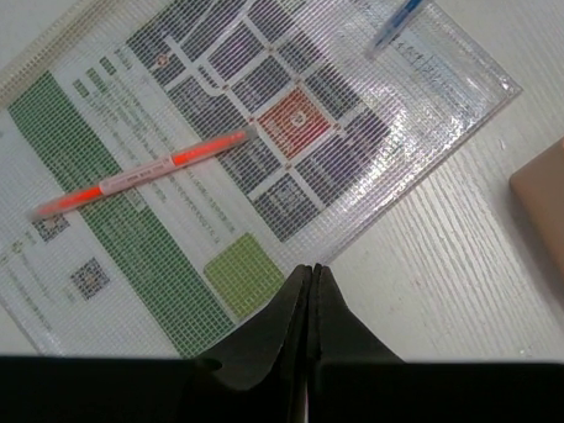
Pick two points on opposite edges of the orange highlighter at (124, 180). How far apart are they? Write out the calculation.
True size ≈ 15.3 cm
Opposite edges: (29, 216), (255, 131)
Size in the image = sqrt((255 - 29)^2 + (216 - 131)^2) = 241 px
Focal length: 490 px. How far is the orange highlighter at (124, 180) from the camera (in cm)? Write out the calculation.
Distance = focal length * true size / size in the image = 490 * 15.3 / 241 = 31.1 cm
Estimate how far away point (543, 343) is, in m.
0.271
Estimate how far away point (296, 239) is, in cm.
28.7
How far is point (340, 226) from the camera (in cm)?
28.6
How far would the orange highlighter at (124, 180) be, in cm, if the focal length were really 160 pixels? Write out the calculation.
Distance = focal length * true size / size in the image = 160 * 15.3 / 241 = 10.2 cm
